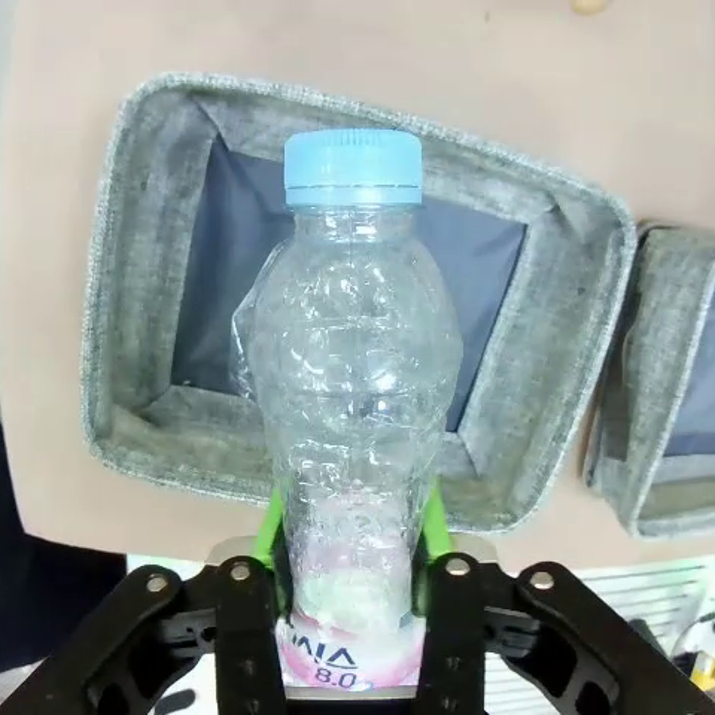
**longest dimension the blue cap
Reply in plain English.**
It's 0.028 m long.

